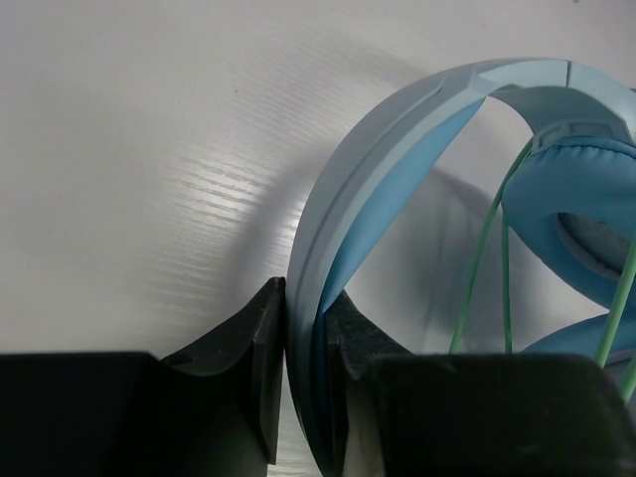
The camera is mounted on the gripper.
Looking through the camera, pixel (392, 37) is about 8.6 in away.
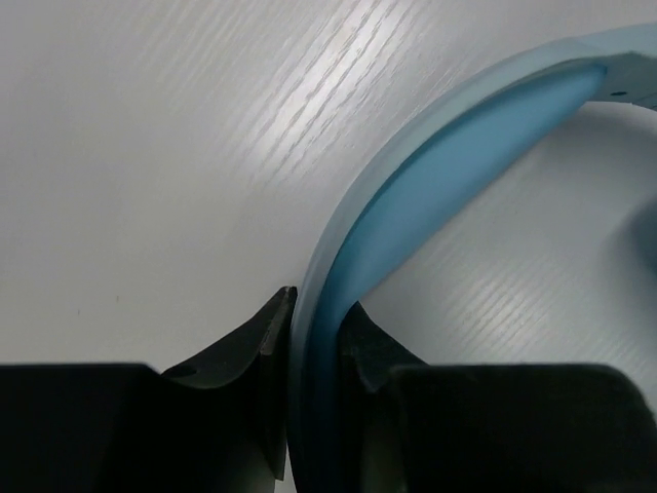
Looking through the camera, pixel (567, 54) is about 3.7 in away.
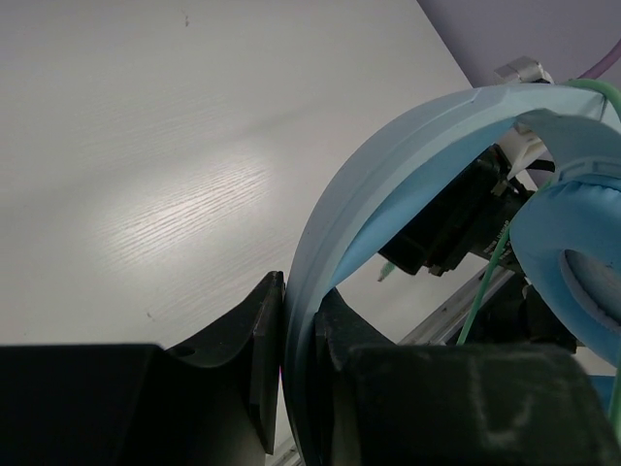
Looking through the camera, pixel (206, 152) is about 18.0 in away.
